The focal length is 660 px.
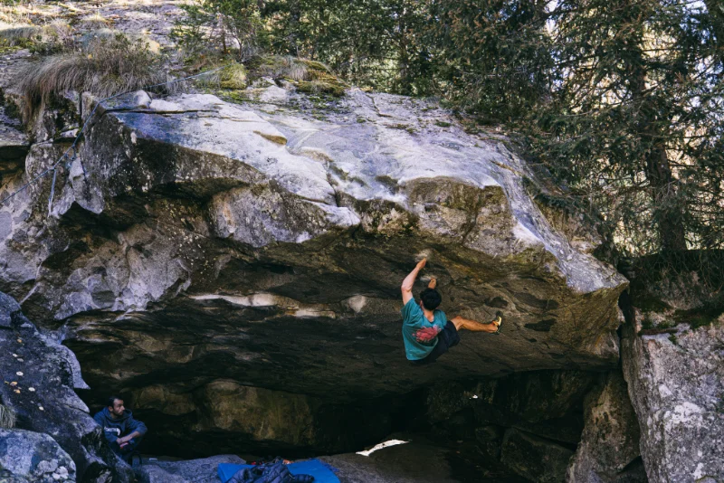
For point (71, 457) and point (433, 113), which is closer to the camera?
point (71, 457)

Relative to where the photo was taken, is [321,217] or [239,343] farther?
[239,343]

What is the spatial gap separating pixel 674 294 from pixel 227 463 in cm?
665

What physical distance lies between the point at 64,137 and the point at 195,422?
5.68 metres

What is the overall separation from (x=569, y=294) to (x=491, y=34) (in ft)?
12.1

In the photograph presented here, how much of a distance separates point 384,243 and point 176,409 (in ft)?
20.1

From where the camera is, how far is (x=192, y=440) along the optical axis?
11898 mm

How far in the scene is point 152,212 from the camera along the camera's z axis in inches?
300

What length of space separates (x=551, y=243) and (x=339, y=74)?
5497 millimetres

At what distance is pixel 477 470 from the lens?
11.4m

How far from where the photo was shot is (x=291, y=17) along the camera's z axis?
36.1 ft

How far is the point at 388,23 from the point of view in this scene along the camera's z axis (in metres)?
10.8

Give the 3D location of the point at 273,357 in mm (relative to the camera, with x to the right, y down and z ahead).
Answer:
(-1369, 1805, 10203)

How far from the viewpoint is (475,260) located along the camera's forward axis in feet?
23.3

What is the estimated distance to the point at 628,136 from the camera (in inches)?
306

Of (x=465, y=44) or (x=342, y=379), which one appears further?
(x=342, y=379)

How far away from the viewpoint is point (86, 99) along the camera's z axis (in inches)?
307

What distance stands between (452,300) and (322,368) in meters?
3.47

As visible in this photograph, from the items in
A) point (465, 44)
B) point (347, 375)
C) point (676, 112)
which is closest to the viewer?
point (676, 112)

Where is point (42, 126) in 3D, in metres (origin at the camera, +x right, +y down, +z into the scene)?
(-4.06, -1.46, 8.34)

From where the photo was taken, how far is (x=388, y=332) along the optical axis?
9008mm

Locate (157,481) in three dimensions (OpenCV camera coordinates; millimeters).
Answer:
(-2630, 3083, 8438)

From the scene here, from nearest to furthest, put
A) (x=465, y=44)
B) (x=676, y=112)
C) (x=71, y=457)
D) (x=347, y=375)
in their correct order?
(x=71, y=457)
(x=676, y=112)
(x=465, y=44)
(x=347, y=375)
